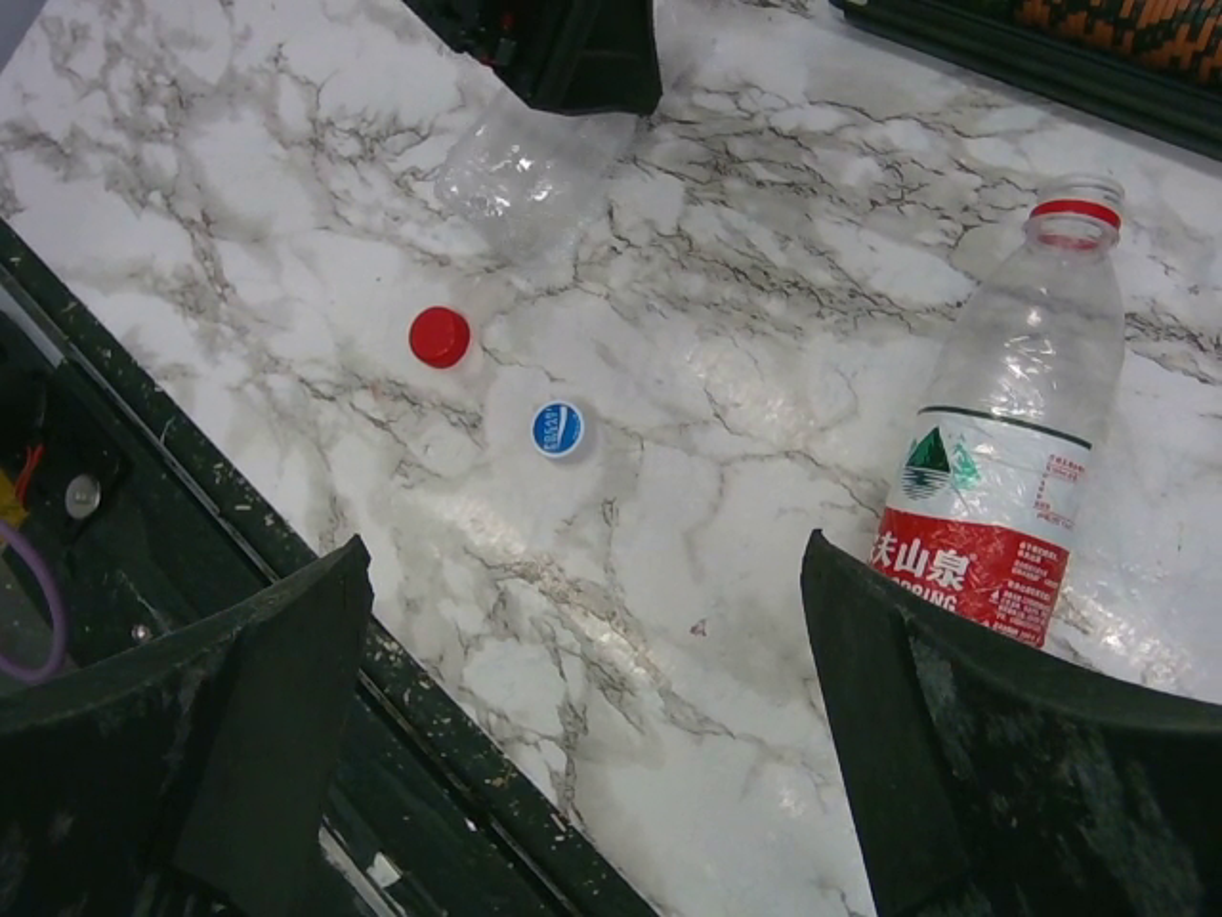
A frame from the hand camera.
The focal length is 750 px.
**After a horizontal flip of the image, would the red-labelled bottle at (1012, 421) sit on the left side of the plain red cap at (440, 335)?**
Yes

**Moving at the same steady speed straight from the camera, which could the gripper reach last, the plain red cap at (440, 335) or the red-labelled bottle at (1012, 421)?**
The plain red cap

**If the image is split into two equal columns numbered 0 and 1 from the left, which holds the red-labelled bottle at (1012, 421), column 1 or column 0?**
Column 1

**To push the red label at (990, 574) off the farther of the photo's left and right edges, which side of it do I poke, right or left?**
Right

**Rotate this image 180 degrees: would the plain red cap at (440, 335) then appear higher than the red label at (990, 574)?**
No

**A gripper starting at the camera moves straight at a fixed speed. Which of the plain red cap at (440, 335) or the red-labelled bottle at (1012, 421) takes more time to reach?**
The plain red cap

